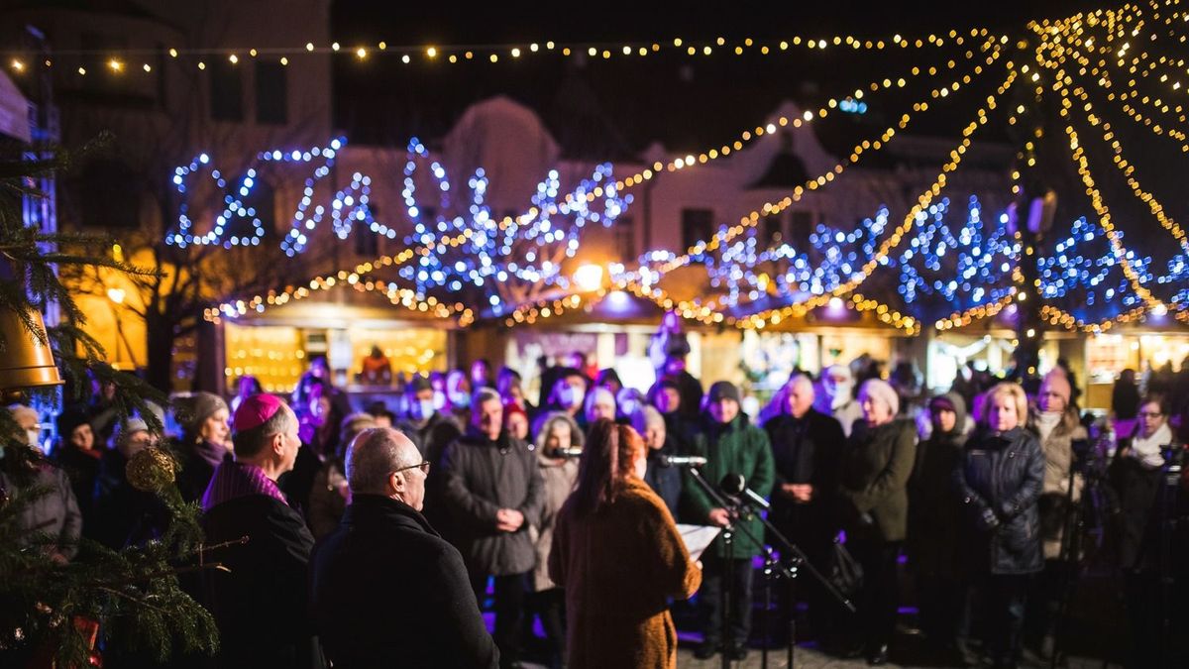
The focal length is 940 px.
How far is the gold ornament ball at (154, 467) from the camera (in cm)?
279.2
